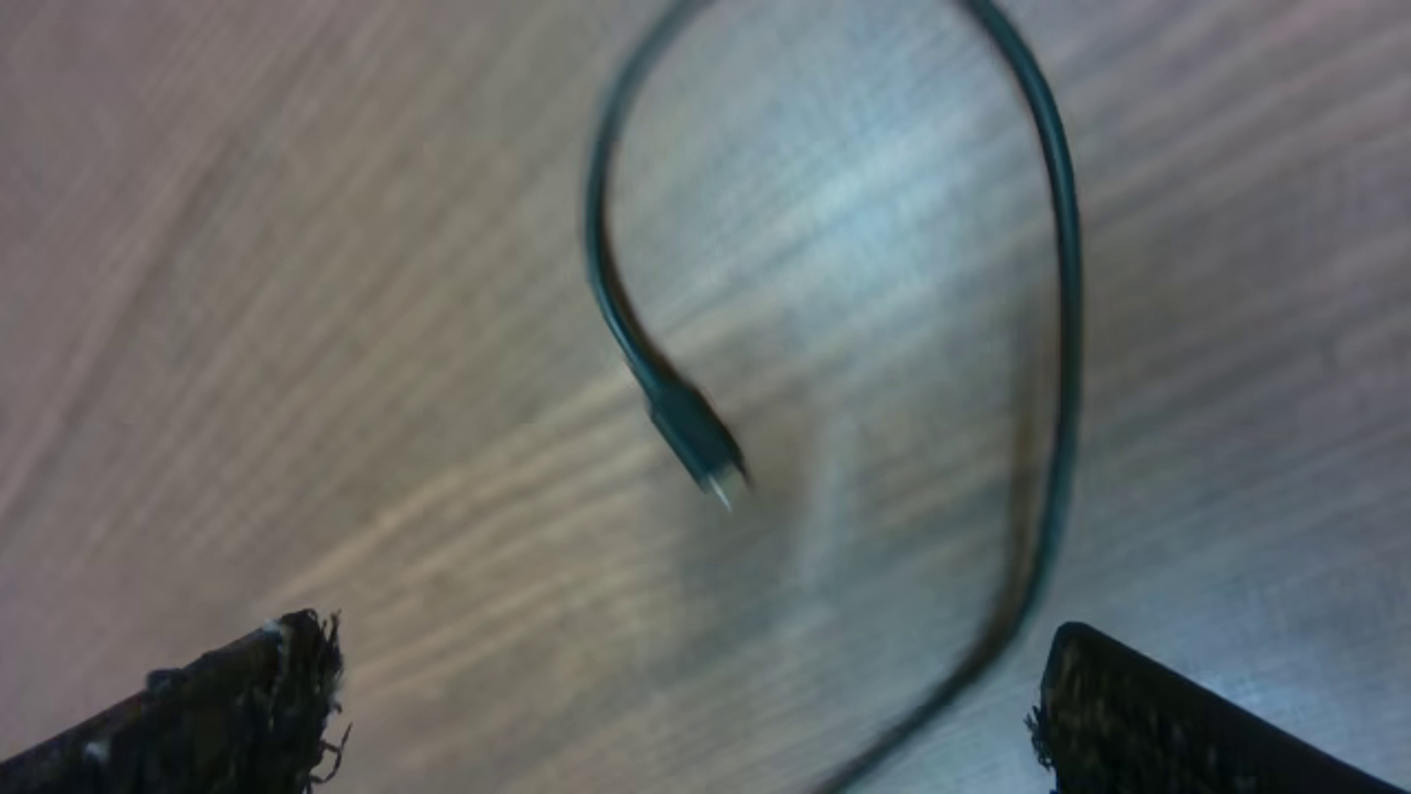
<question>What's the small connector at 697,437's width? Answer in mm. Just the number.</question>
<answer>13</answer>
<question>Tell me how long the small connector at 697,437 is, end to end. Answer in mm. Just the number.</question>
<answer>32</answer>
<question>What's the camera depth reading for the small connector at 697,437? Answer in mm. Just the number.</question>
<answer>172</answer>
